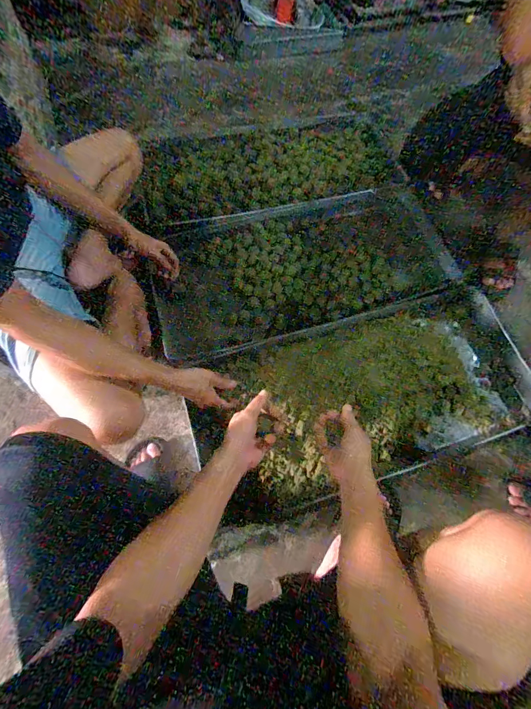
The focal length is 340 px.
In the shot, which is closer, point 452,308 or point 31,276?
point 31,276

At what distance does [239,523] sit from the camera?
71.4cm

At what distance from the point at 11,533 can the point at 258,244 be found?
833 millimetres

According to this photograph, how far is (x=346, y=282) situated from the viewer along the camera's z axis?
3.036ft

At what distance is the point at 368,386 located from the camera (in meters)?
0.81

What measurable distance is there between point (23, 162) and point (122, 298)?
0.31 m

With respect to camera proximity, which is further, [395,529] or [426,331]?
[426,331]

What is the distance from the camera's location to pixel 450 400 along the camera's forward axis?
32.63 inches

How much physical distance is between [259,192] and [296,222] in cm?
15.0

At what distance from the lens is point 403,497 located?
0.71 meters

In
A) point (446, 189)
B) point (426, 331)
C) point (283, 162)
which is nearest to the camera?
point (426, 331)

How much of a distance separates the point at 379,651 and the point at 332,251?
2.836 feet

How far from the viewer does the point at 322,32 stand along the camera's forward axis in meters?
1.21

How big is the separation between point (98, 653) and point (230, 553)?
1.493ft

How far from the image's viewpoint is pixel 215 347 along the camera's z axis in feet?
2.74

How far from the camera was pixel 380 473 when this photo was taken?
2.403 feet

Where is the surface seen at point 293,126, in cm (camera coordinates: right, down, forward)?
(9.1, -74.8, 111.7)

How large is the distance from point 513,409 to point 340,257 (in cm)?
58.3

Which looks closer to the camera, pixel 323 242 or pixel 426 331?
pixel 426 331

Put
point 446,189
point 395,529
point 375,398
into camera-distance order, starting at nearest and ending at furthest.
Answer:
point 395,529, point 375,398, point 446,189

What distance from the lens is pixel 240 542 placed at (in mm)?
709

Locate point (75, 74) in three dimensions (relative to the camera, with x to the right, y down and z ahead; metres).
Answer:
(-0.414, -0.612, 0.742)

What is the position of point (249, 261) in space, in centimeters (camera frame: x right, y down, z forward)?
(-4.6, -26.0, 94.8)
